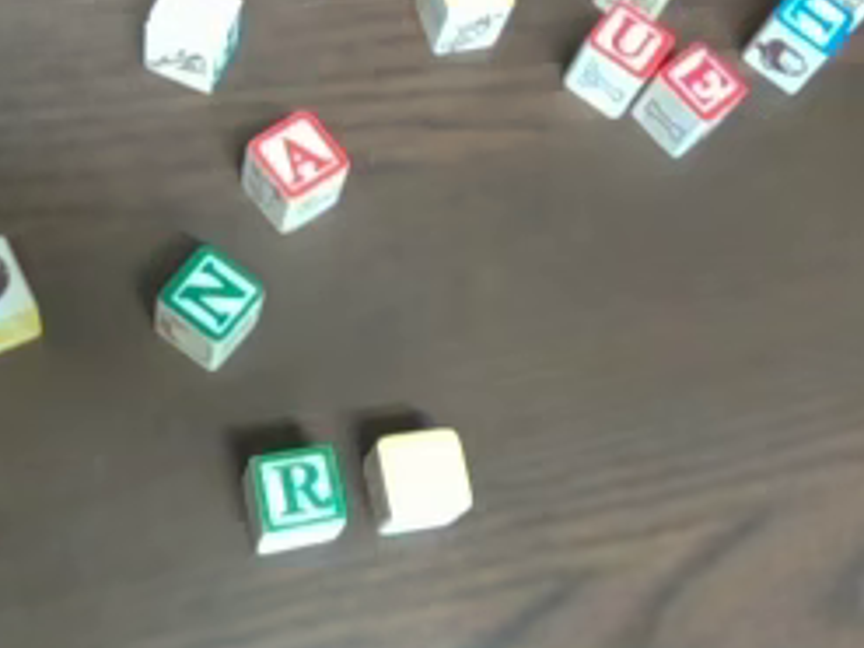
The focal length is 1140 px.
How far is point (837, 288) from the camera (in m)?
0.49
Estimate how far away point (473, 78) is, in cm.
49.6
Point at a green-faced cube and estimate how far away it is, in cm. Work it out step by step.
Location: (215, 295)
Edges: (173, 345), (247, 270)
Size in the image = sqrt((247 - 173)**2 + (345 - 270)**2) = 105 px
True size ~ 3.9 cm
Distance from the camera = focal length * true size / size in the image = 1140 * 3.9 / 105 = 42.3 cm
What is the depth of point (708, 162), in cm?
50.3
